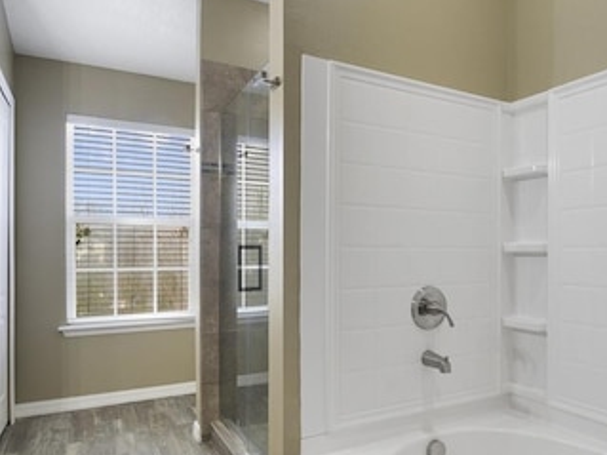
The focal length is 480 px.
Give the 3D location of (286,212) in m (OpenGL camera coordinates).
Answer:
(-0.05, 0.05, -1.78)

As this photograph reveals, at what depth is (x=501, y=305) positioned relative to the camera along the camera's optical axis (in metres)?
2.08

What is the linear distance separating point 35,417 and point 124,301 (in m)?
1.02

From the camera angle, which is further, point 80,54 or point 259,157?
point 80,54

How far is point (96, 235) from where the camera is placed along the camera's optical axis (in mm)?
4231

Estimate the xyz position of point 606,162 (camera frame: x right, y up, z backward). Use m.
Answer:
(1.14, 0.24, -1.68)

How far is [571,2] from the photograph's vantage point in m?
1.87

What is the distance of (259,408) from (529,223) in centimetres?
154

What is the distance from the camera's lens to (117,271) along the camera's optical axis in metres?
4.26

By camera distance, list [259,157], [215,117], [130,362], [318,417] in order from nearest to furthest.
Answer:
[318,417] → [259,157] → [215,117] → [130,362]

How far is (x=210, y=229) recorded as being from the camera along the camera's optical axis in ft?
10.6

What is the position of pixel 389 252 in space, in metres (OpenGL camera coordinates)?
(0.35, -0.11, -1.89)

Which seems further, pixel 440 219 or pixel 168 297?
pixel 168 297

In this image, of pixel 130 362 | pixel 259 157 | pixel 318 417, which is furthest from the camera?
pixel 130 362

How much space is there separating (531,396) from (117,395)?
3.26 m

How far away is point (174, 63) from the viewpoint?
416 centimetres

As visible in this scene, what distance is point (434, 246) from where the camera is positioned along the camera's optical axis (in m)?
1.97

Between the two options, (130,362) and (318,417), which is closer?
(318,417)

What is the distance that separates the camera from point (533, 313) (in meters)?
1.99

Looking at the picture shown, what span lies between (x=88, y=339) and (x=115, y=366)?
11.4 inches

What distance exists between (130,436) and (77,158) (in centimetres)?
221

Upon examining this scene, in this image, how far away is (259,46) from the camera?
3.41 metres

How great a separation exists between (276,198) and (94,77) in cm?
306
